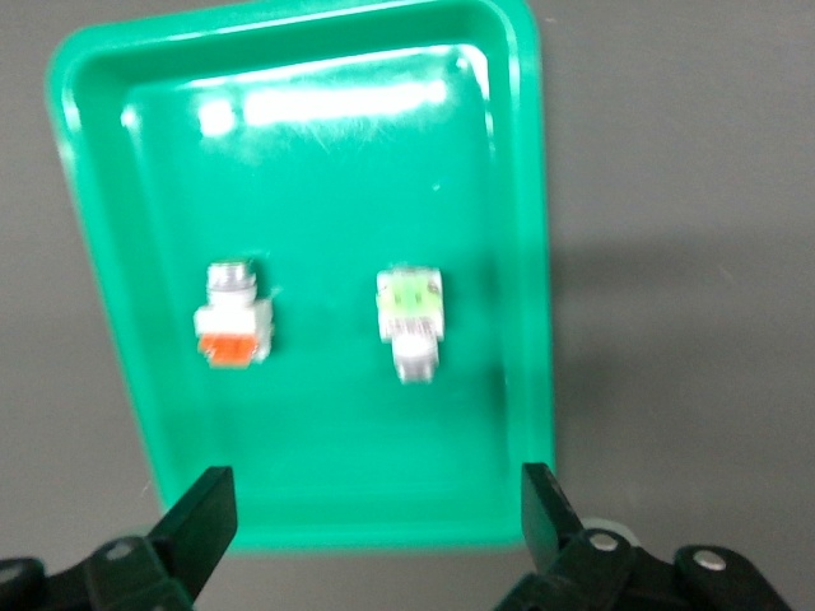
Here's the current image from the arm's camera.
Q: In the wrist camera, up or down from the end effector centerline, how far is the shallow green plastic tray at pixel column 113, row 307 (centimeters)? Roughly is fine.
A: up: 5 centimetres
Q: How far ahead of your fingertips is the shallow green plastic tray, counting only the way the gripper faces (centimeters)? Roughly is fine.
A: 14 centimetres
Q: Align with the shallow green plastic tray: left or right?
A: left
